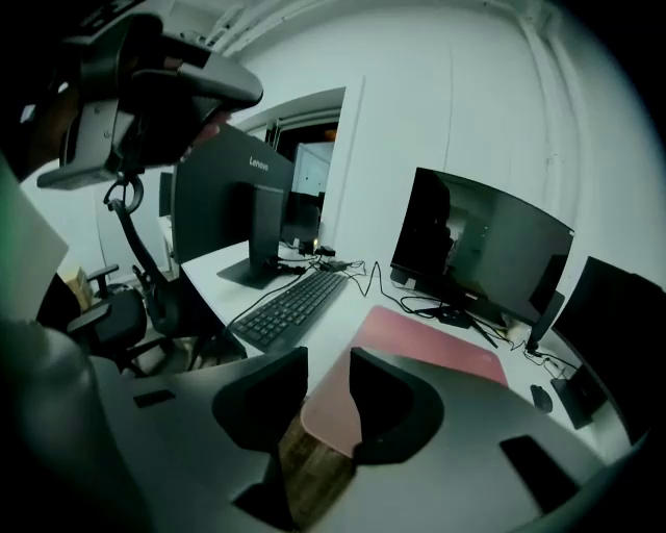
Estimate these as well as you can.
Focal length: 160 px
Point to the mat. <432, 350>
